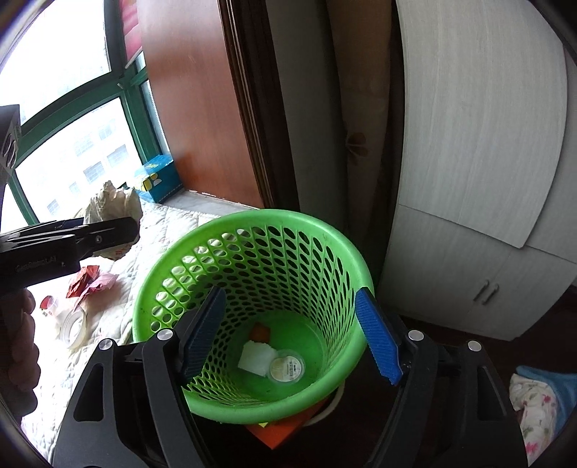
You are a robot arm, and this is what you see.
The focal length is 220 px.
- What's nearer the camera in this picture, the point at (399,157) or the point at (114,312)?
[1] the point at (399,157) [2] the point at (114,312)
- 2
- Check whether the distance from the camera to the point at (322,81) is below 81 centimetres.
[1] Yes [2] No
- 1
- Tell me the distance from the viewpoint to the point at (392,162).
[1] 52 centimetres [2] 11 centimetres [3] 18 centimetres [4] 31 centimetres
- 1
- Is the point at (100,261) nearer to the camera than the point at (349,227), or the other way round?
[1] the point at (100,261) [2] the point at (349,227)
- 1
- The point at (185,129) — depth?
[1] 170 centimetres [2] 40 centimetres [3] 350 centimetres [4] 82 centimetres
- 2
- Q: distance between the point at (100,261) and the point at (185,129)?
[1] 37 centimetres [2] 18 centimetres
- 1
